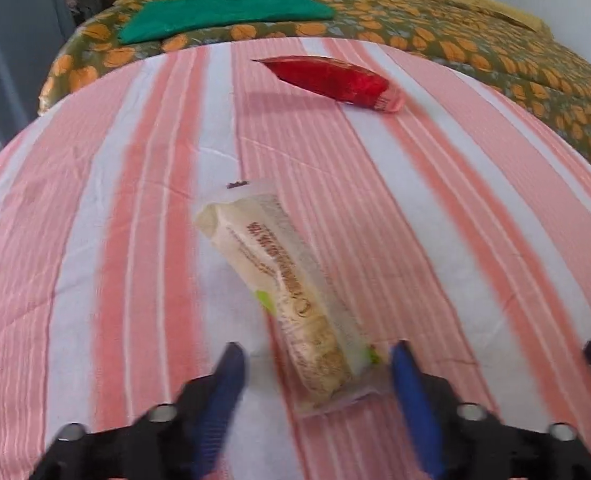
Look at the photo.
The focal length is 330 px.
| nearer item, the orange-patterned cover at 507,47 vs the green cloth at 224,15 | green cloth |
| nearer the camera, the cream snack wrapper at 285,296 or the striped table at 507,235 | cream snack wrapper |
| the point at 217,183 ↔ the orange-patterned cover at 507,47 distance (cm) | 73.5 |
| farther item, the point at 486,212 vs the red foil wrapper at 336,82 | red foil wrapper at 336,82 |
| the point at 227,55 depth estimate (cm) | 33.0 |
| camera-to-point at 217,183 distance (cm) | 18.9 |
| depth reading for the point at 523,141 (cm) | 26.0 |
